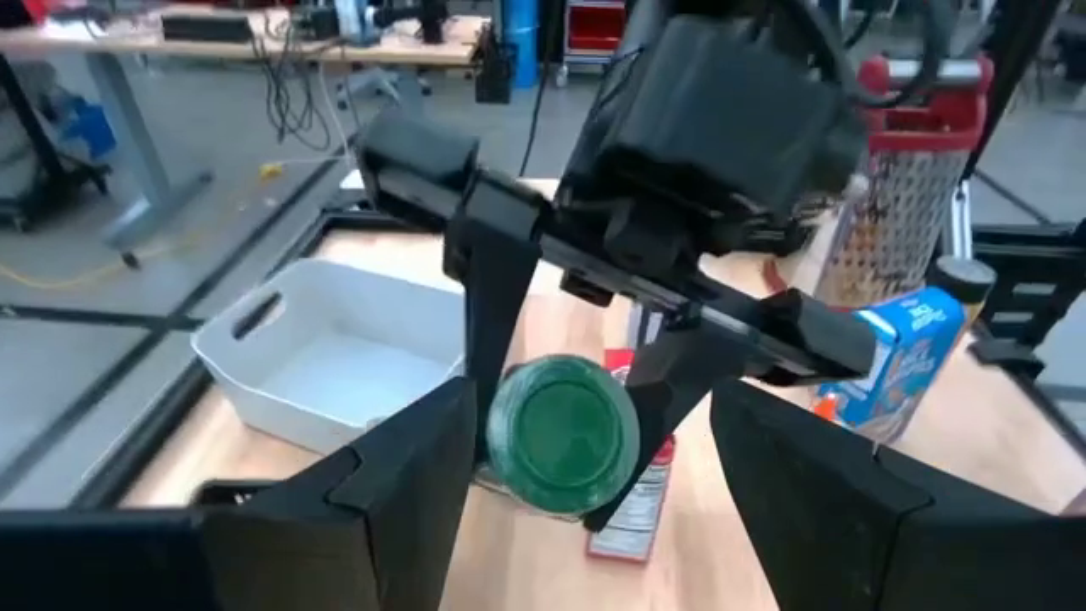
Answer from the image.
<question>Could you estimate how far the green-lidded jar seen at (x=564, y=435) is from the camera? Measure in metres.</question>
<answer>Looking through the camera, the green-lidded jar seen at (x=564, y=435) is about 0.156 m away.</answer>
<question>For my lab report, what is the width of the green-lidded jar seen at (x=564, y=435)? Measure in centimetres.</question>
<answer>The span of the green-lidded jar seen at (x=564, y=435) from edge to edge is 4.3 cm.</answer>
